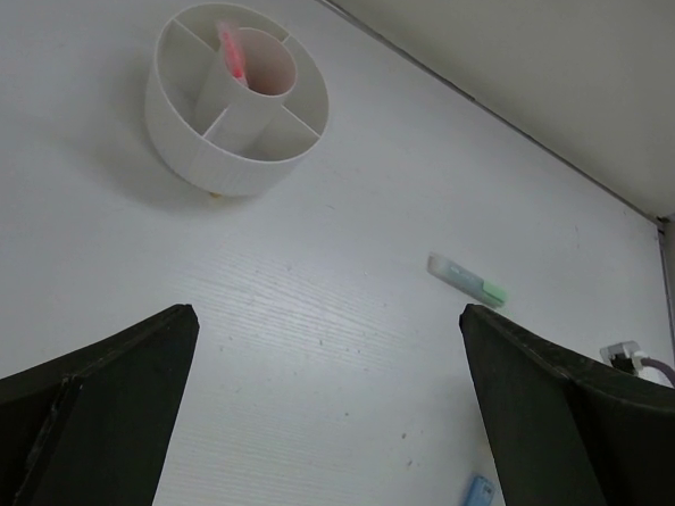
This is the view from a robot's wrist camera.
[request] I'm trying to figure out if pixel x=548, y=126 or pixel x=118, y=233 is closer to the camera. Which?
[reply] pixel x=118, y=233
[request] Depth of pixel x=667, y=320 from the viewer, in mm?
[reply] 782
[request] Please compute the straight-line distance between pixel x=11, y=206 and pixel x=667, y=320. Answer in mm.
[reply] 967
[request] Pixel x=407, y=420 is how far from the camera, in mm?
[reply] 457
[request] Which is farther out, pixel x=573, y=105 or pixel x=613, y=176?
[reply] pixel x=613, y=176
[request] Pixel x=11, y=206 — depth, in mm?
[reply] 342
